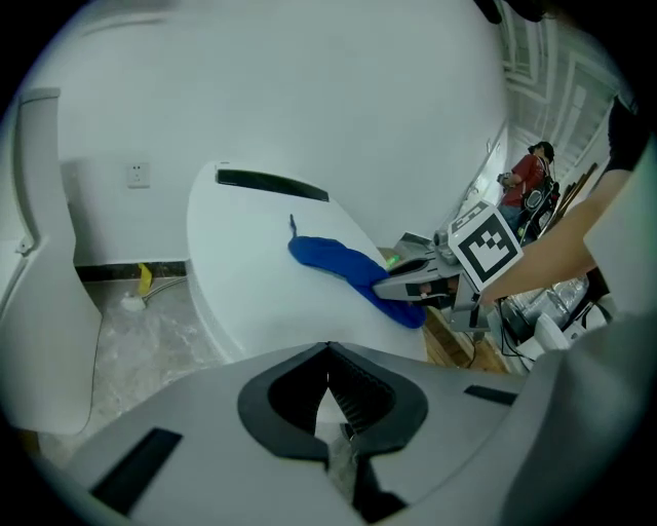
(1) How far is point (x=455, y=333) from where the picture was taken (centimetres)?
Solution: 76.2 centimetres
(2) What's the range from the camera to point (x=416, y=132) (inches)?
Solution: 24.9 inches
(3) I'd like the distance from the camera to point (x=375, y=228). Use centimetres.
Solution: 105.8 centimetres
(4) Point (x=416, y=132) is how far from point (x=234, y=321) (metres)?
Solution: 1.095 metres
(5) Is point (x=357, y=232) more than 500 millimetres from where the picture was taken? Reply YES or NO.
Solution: NO
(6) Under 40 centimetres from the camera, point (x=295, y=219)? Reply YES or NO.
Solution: YES
